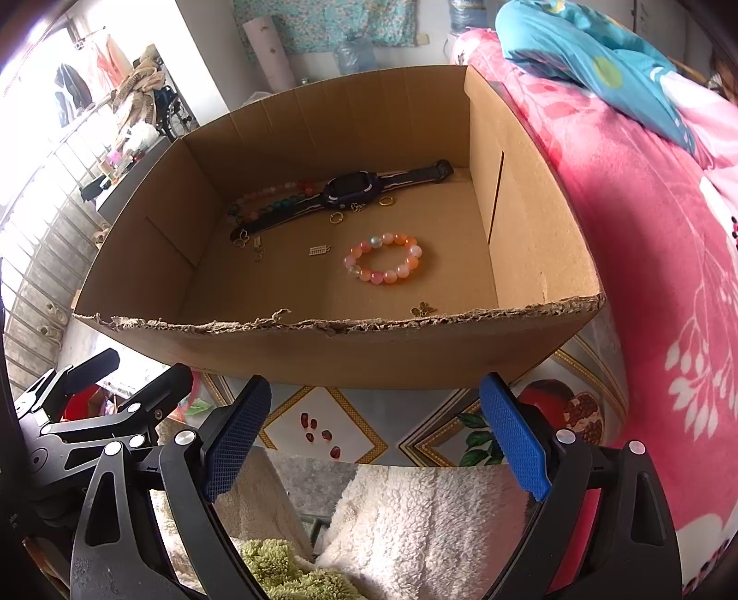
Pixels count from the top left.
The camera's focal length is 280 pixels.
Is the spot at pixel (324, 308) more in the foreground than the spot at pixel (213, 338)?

Nope

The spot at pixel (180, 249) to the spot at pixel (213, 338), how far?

20.6 cm

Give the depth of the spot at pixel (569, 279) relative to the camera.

7.3 cm

